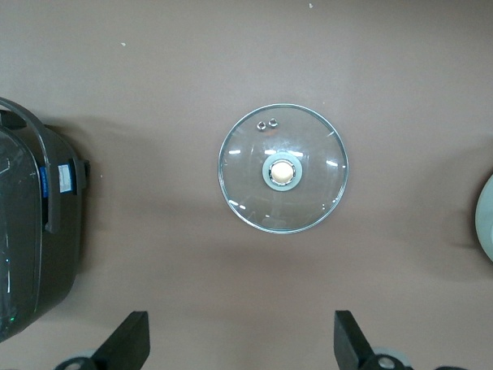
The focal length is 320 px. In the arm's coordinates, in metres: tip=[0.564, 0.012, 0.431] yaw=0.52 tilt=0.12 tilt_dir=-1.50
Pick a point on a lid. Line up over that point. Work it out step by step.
Lid: at (284, 163)
Going straight down, the gripper lands at: (268, 186)
Offset right in the picture ≈ 0.029 m
Offset up in the picture ≈ 0.045 m
Picture right, in the arm's axes = (cos(yaw), sin(yaw)) = (cos(0.52), sin(0.52)) = (0.868, 0.497)
Picture up, in the arm's axes = (-sin(yaw), cos(yaw)) = (-0.497, 0.868)
Move = offset right × picture right + offset up × picture up = 0.029 × (0.868, 0.497) + 0.045 × (-0.497, 0.868) = (0.003, 0.053) m
New position = tip + move = (0.564, 0.012) + (0.003, 0.053) = (0.567, 0.065) m
Length of the move = √(0.003² + 0.053²) = 0.053 m
Lined up before the move (within 0.02 m)? 0.053 ≥ 0.02, so no
